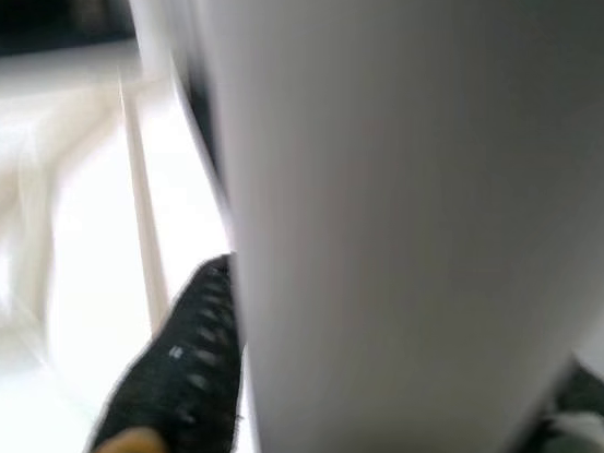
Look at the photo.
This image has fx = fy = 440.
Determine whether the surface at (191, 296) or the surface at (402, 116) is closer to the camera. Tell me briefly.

The surface at (402, 116) sits closer.

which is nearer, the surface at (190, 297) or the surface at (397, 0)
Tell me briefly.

Pretty sure it's the surface at (397, 0).

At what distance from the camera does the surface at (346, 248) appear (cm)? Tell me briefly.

Estimated at 6.9 cm.

